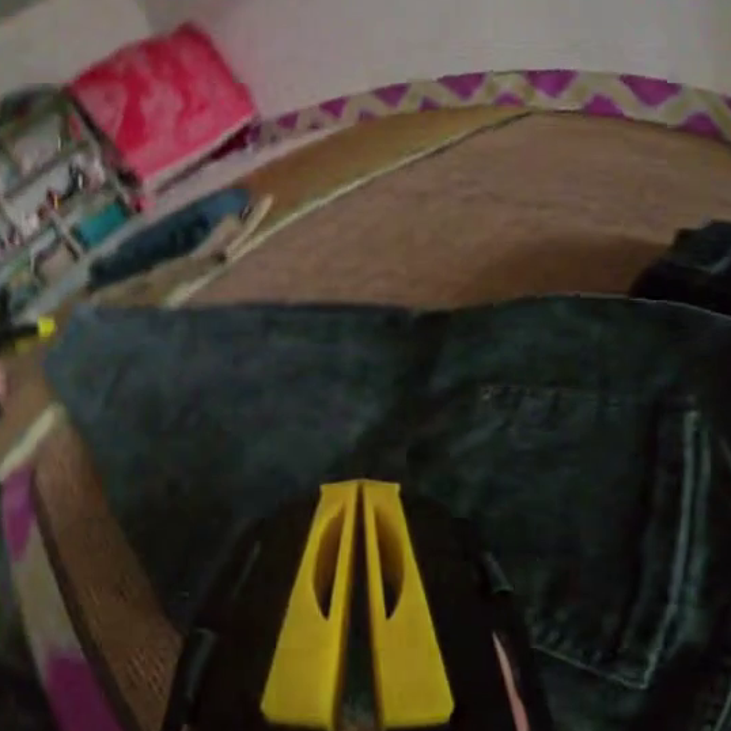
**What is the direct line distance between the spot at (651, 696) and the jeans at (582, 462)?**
18 centimeters

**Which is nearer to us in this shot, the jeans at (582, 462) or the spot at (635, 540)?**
The spot at (635, 540)

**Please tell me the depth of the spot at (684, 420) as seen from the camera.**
25 centimeters

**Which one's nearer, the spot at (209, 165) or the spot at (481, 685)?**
The spot at (481, 685)

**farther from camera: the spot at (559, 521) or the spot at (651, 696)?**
The spot at (559, 521)

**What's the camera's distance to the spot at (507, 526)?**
25 centimeters

